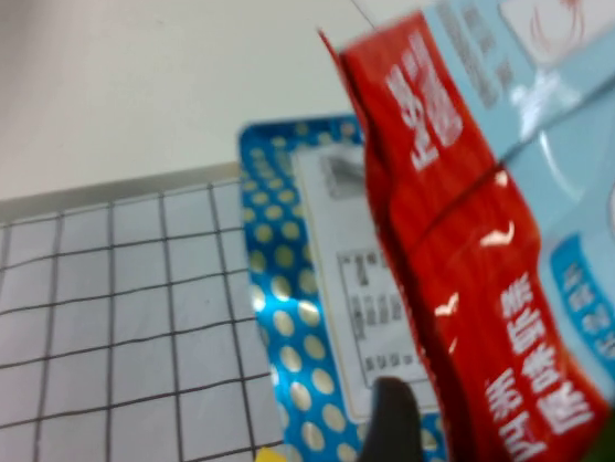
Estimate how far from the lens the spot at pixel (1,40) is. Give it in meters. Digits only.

0.706

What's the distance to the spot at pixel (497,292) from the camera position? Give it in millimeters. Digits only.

143

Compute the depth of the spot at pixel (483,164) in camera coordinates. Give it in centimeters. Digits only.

16.1

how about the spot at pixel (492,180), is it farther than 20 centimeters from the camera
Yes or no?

no

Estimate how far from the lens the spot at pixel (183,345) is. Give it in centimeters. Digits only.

42.2

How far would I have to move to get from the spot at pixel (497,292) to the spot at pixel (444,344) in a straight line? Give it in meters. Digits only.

0.017

